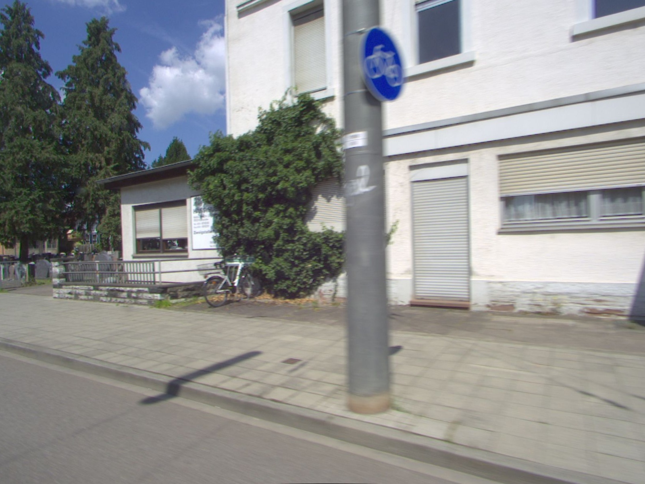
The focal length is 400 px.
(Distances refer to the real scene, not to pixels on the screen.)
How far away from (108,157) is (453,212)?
83.9 ft

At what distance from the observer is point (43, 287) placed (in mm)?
14392

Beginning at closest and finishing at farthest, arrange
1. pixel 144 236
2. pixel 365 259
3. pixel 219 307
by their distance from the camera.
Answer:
1. pixel 365 259
2. pixel 219 307
3. pixel 144 236

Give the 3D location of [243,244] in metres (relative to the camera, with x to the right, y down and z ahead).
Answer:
(-2.03, 0.05, 10.16)

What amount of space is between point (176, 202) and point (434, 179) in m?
7.78

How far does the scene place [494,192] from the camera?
7170 mm

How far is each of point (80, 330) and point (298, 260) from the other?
445cm

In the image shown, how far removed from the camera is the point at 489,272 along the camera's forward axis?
7.21 meters

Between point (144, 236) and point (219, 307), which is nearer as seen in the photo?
point (219, 307)

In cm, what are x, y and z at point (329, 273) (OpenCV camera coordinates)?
(18, 69, 899)

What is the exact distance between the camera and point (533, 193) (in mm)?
6873

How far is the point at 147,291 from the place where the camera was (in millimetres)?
9482

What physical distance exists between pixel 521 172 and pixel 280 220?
5070 mm

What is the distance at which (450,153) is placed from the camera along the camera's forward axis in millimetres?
7571

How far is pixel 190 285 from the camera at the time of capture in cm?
970

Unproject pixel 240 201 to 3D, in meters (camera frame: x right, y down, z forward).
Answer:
(-1.98, -0.94, 9.62)

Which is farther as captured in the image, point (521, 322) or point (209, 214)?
point (209, 214)

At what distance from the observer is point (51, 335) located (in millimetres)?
6674

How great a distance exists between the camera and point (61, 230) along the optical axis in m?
24.5

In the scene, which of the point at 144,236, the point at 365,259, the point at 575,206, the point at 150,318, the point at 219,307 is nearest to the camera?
the point at 365,259

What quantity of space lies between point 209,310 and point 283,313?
1.74 m

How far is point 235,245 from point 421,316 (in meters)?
5.15
